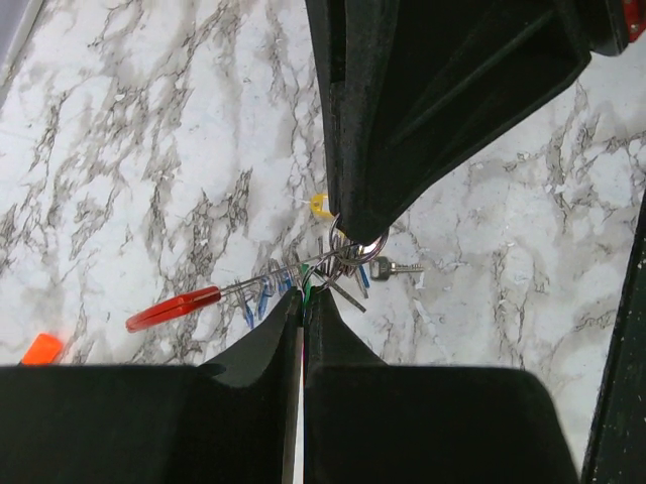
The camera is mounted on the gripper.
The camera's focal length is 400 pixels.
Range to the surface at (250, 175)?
~42 centimetres.
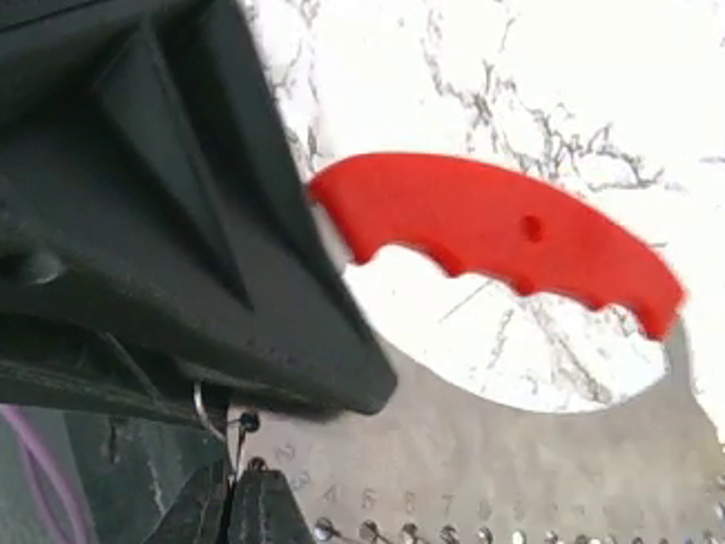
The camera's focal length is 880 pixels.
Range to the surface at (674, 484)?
~22 centimetres.
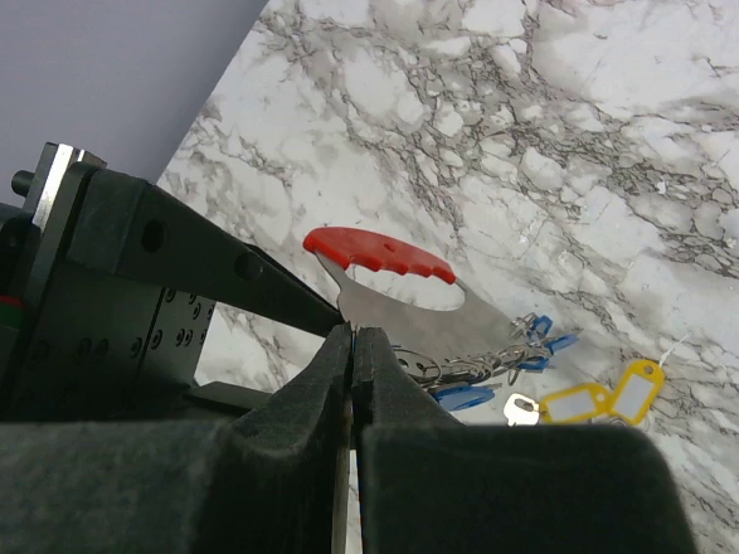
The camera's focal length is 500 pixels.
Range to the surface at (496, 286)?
~38 centimetres.
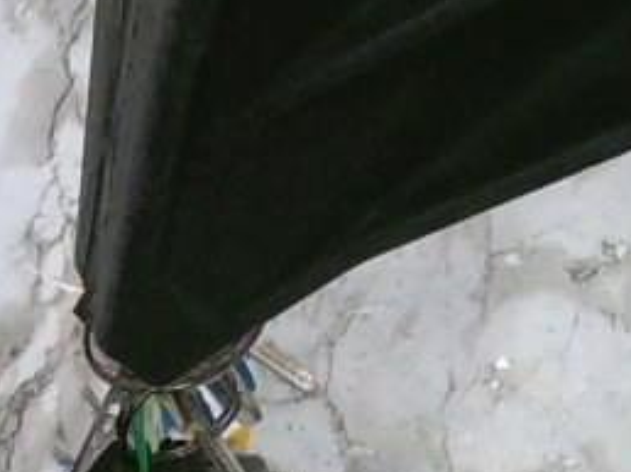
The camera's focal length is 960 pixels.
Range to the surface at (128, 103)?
~9 centimetres.
